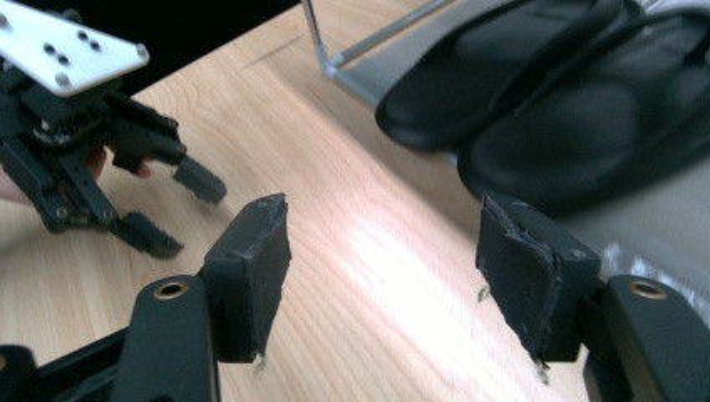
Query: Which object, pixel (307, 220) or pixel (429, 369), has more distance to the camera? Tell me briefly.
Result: Seen from the camera, of pixel (307, 220) and pixel (429, 369) the further one is pixel (307, 220).
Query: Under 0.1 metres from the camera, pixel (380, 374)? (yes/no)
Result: no
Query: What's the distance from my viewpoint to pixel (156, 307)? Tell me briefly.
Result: Pixel (156, 307) lies at roughly 0.062 metres from the camera.
